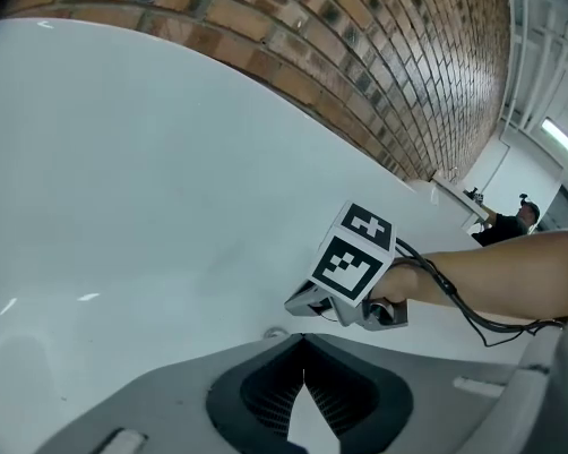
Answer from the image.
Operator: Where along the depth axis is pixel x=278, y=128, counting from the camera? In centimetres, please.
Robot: About 29.6 cm.
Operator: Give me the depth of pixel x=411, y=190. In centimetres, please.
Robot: About 36.5 cm from the camera.
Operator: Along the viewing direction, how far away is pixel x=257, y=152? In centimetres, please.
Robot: It's roughly 30.5 cm from the lens.
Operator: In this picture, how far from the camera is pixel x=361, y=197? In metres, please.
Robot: Roughly 0.414 m from the viewpoint.
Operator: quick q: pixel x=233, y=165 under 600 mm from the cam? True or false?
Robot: True
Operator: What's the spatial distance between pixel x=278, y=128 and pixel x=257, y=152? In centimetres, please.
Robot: I'd say 5.9 cm.
